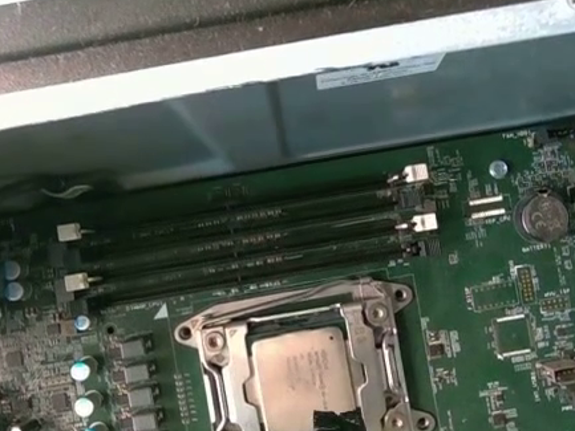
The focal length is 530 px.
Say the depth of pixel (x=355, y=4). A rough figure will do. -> About 81 mm.
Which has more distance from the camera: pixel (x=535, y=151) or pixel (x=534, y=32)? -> Pixel (x=535, y=151).
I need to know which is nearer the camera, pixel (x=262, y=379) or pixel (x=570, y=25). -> Pixel (x=570, y=25).
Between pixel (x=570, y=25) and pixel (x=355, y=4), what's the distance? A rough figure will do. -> About 34 mm.
